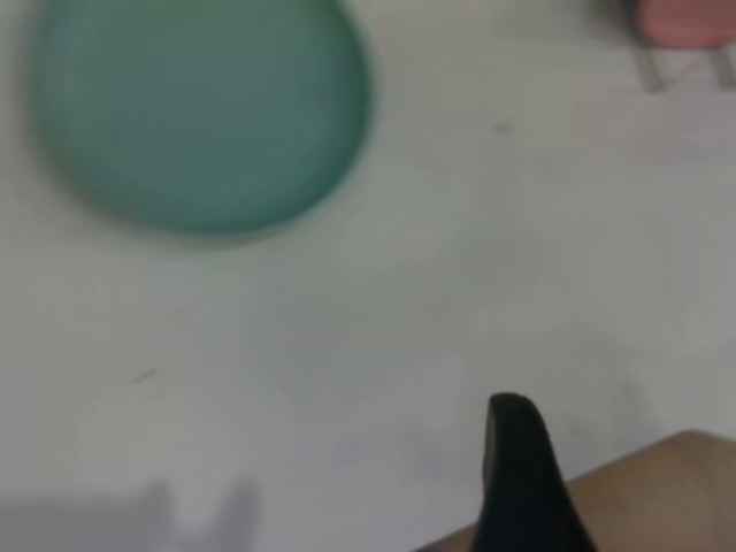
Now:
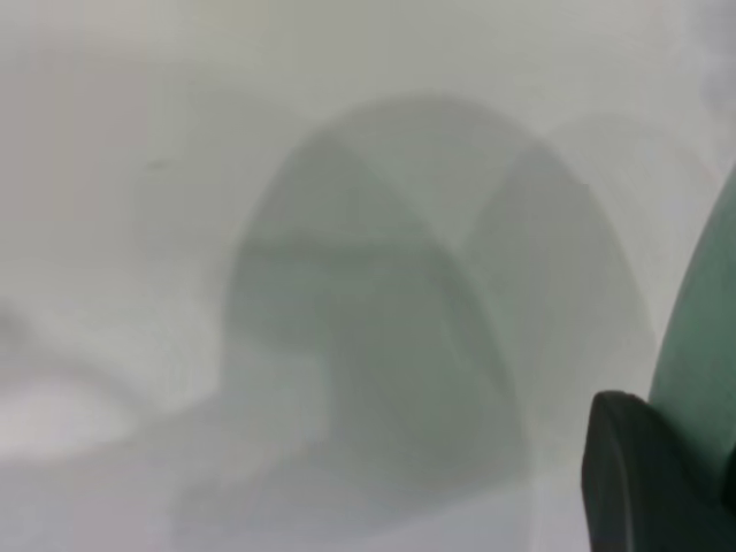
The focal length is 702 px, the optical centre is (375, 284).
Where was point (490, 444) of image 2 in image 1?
[256, 147]
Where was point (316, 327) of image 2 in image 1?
[126, 83]
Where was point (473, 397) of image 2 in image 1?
[240, 122]
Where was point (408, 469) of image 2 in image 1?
[196, 156]
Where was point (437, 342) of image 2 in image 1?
[210, 92]
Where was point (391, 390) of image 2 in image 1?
[179, 116]
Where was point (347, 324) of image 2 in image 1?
[146, 82]
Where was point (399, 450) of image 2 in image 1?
[188, 145]
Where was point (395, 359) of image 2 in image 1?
[180, 100]
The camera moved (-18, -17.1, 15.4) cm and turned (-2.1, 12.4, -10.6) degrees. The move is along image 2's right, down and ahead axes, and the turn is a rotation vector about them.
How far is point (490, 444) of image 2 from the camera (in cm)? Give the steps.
Same point in image 1: (256, 147)
Lens distortion: small
Without the rotation = (256, 147) rotated by (2.1, -12.4, 10.6) degrees = (123, 76)
Disparity in y = 76 - 444 = -368 px
Pixels from centre = 76 - 284 = -208 px
Depth = (focal length * move down - pixels from centre * move ahead) / disparity = (702 * (-17.1) - (-208) * 15.4) / (-368) = (-12004.2 - (-3203.2)) / (-368) = -8801 / (-368) = 23.9 cm
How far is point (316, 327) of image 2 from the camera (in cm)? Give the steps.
Same point in image 1: (126, 83)
Lens distortion: small
Without the rotation = (126, 83) rotated by (2.1, -12.4, 10.6) degrees = (-15, -30)
Disparity in y = -30 - 327 = -357 px
Pixels from centre = -30 - 284 = -314 px
Depth = (focal length * move down - pixels from centre * move ahead) / disparity = (702 * (-17.1) - (-314) * 15.4) / (-357) = (-12004.2 - (-4835.6)) / (-357) = -7168.6 / (-357) = 20.1 cm
